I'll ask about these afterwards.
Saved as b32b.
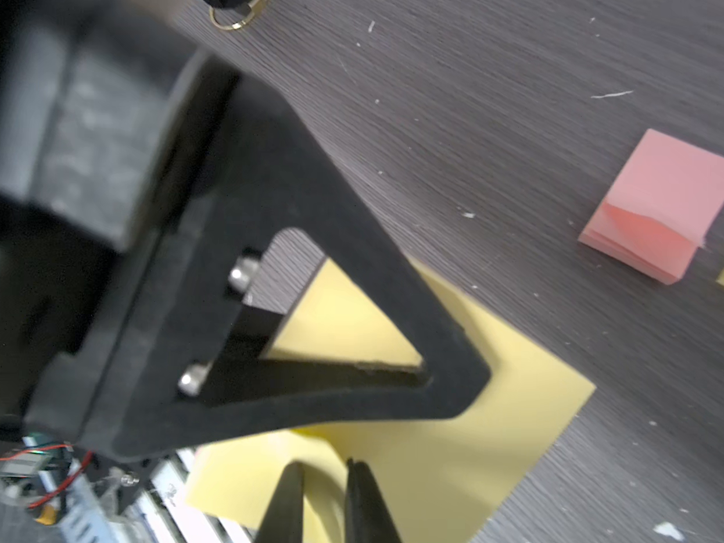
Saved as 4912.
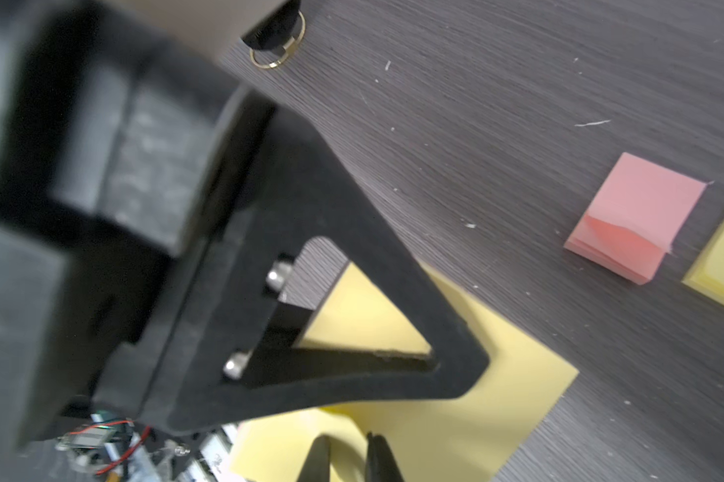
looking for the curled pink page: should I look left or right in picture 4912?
right
